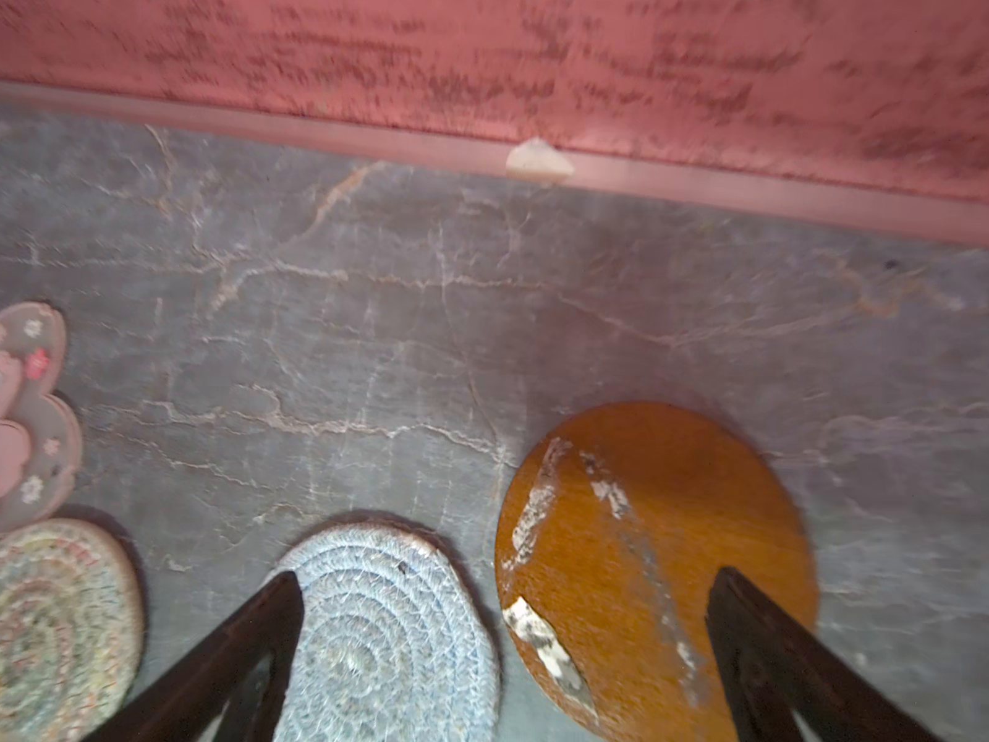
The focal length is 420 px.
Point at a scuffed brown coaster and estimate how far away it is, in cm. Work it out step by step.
Position in the image: (651, 526)
Opposite edges: (556, 704), (743, 440)
Apparent size = sqrt((743 - 556)^2 + (704 - 440)^2) = 324 px
True size: about 11.1 cm
Distance from the camera = focal length * true size / apparent size = 420 * 11.1 / 324 = 14.4 cm
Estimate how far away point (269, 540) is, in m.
0.183
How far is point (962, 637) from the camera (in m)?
0.138
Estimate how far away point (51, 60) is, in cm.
28.4
